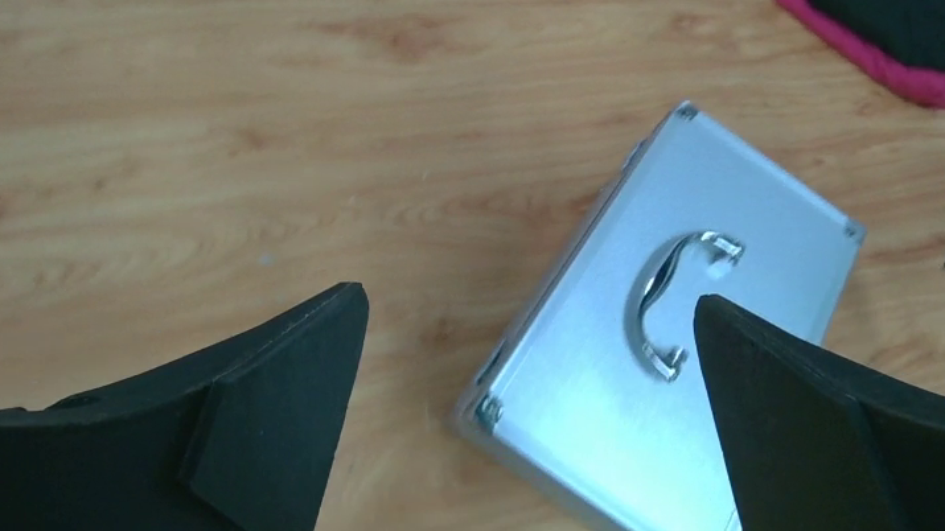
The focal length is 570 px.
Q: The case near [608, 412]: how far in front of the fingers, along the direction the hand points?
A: 4.1 centimeters
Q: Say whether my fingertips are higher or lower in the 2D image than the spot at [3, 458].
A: higher
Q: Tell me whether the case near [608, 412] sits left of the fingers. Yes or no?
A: no
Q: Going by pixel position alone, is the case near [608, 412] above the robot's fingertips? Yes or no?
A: no
